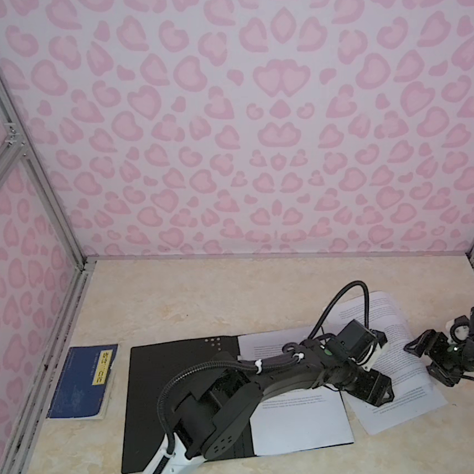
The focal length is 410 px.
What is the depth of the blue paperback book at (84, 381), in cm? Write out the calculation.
Actual size ≈ 17.6 cm
Edge pixels: (72, 417), (96, 345)
Size in the image = √((96 − 72)² + (417 − 345)²) = 76 px
Depth = focal length × actual size ÷ size in the image = 410 × 17.6 ÷ 76 = 94.9 cm
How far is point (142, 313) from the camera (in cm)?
110.8
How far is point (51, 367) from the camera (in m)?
1.030
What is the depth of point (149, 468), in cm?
61.9
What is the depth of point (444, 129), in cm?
97.1
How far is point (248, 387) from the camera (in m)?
0.568
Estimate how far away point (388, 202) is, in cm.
113.2
